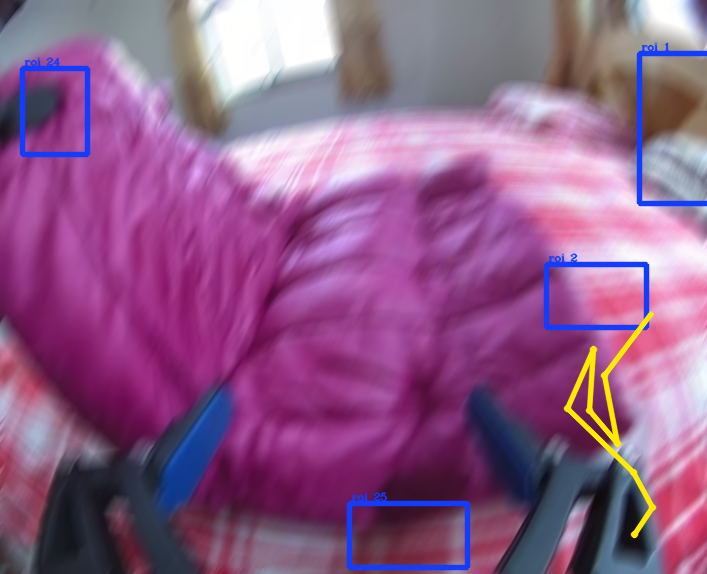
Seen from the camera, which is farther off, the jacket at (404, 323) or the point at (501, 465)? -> The jacket at (404, 323).
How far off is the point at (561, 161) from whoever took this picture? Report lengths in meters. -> 0.504 m.
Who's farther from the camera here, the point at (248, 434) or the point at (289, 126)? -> The point at (289, 126).
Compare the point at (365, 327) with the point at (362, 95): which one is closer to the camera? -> The point at (365, 327).
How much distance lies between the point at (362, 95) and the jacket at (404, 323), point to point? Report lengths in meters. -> 2.004 m.
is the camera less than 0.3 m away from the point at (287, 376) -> Yes.
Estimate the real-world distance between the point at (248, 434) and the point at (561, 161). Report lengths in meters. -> 0.740 m.
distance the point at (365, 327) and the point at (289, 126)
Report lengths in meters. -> 2.110 m.
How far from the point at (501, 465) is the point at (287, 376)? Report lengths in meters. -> 0.140 m.
